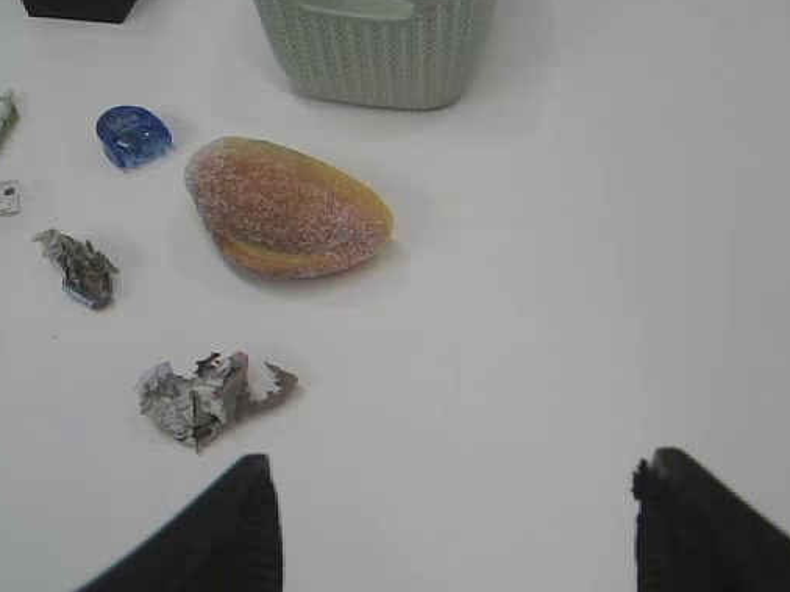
Could you tell me the side and height adjustment to line the gripper up with the basket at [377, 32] (inches)?
left 1.5 and up 1.4

The bread sideways from the fingers: how far (inches)?
left 3.1

Please estimate how far the basket lies ahead of the gripper tips along its pointing axis. In inches, please. Digits only.
14.9

